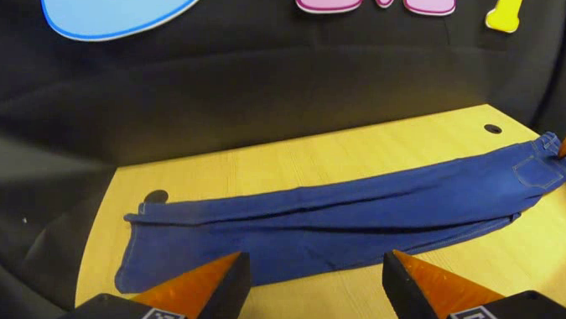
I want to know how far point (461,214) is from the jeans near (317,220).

Approx. 24.1 cm.

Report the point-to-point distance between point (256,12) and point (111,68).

Approx. 27.4 cm.

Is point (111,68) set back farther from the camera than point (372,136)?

No.

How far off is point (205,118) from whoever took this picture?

Approx. 52.2 cm.

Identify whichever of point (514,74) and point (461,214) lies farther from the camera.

Point (514,74).

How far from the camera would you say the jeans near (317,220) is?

Approx. 41.3 cm.

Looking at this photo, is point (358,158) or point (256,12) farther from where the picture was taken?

Point (358,158).

